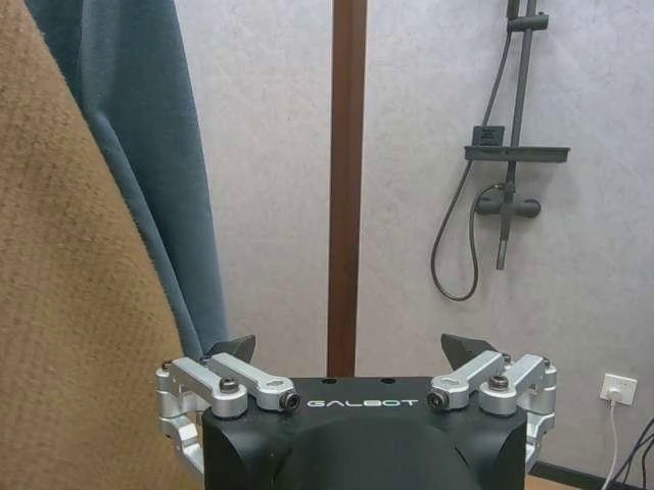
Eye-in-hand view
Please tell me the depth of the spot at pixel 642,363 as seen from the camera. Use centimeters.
The spot at pixel 642,363 sits about 107.4 centimeters away.
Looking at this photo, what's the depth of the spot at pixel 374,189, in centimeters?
Its depth is about 128.2 centimeters.
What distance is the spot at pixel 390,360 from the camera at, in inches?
It's roughly 53.3 inches from the lens.
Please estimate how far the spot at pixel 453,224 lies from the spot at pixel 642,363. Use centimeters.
67.0 centimeters or so.
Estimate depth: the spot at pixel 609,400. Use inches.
About 44.1 inches from the camera.
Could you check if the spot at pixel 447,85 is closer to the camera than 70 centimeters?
no
